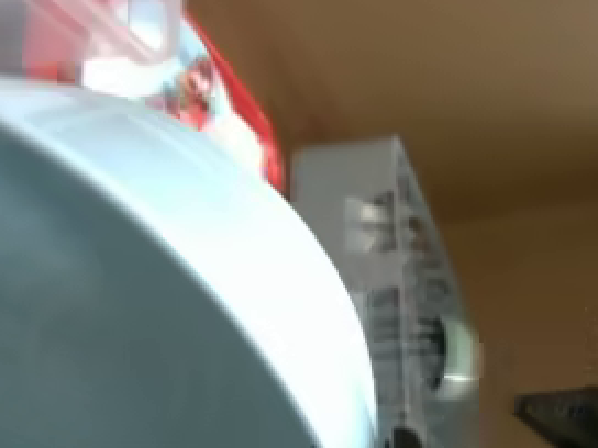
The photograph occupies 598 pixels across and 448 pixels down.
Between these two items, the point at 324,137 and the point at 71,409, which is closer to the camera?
the point at 71,409

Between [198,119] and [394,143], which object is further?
[394,143]

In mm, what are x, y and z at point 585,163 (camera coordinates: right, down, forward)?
(437, -92, 1045)

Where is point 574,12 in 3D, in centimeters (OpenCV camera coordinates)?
(29.7, -22.9, 73.7)

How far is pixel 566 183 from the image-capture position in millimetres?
1106

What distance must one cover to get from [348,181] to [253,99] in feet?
0.379

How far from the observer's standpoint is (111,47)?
21.1 cm

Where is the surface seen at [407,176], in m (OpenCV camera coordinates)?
(0.110, -0.047, 0.706)

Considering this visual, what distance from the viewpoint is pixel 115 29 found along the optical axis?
0.205 meters

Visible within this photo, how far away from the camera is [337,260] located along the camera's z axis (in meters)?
0.612

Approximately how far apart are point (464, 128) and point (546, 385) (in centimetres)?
44.9

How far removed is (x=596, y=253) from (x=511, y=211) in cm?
15.8

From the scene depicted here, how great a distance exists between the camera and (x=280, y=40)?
70.1 centimetres

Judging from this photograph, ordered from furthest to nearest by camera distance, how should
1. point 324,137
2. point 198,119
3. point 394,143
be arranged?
point 324,137
point 394,143
point 198,119

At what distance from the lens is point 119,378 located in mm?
121

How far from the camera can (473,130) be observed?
3.135 feet

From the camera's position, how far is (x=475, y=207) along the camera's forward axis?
117.7cm

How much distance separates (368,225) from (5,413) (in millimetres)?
503

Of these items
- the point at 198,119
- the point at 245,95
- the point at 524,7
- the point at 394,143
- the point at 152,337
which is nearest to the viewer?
the point at 152,337

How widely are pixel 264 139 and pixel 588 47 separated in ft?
1.442

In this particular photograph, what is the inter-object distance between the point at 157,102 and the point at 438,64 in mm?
488

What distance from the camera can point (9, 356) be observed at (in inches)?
4.90

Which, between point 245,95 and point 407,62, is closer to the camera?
point 245,95
